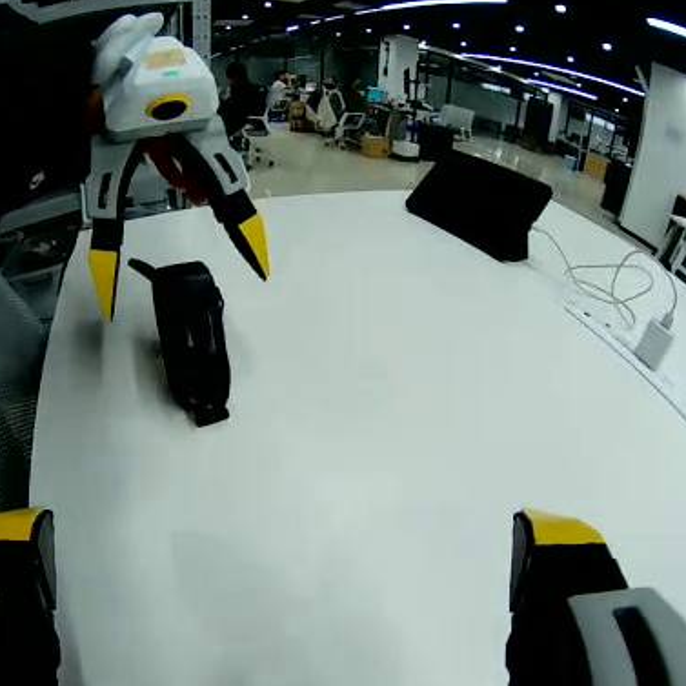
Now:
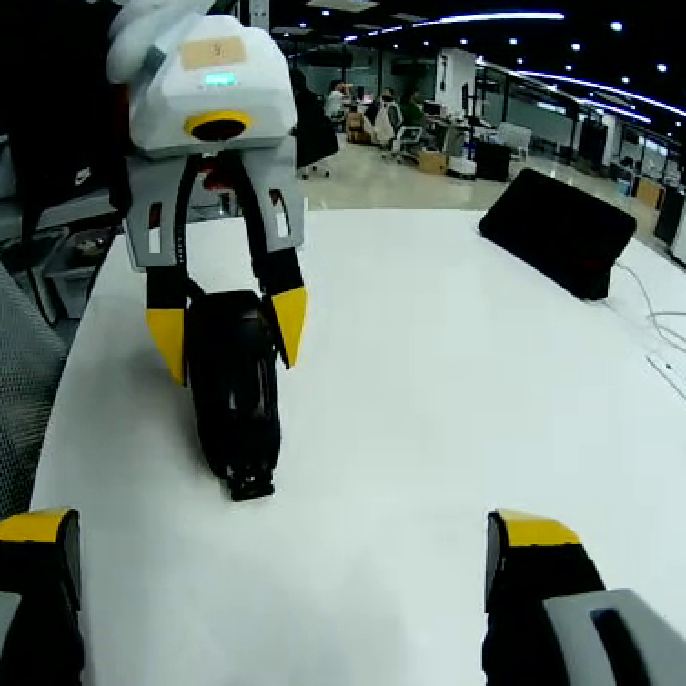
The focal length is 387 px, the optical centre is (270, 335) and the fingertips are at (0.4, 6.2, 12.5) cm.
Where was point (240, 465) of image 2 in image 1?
[200, 395]
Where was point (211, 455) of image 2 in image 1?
[177, 391]
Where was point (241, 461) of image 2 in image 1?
[200, 391]
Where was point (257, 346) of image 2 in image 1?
[206, 297]
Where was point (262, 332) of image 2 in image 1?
[210, 288]
